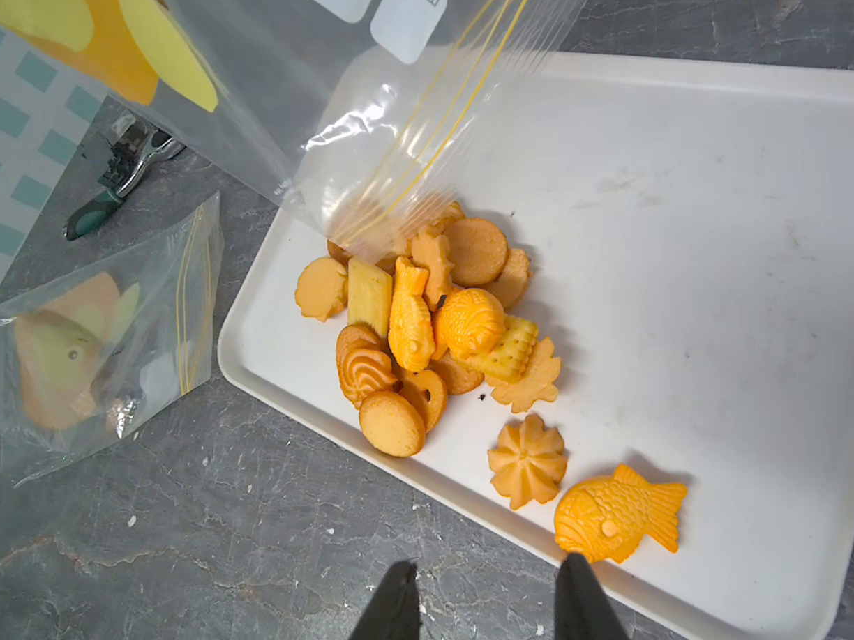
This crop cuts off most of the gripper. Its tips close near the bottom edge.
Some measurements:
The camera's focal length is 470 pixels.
Input: What's the straight-line gap from fingertip to the cookies @ [444, 332]? A rough figure will do.
Output: 18 centimeters.
Input: I need to line up with the white tray @ [728, 252]. How far sideways? A rough figure will do.
Output: 13 centimeters to the right.
Input: Is the gripper going to be short of the white tray @ [728, 252] even after moving 40 centimeters in the direction it points? Return a boolean.
Output: False
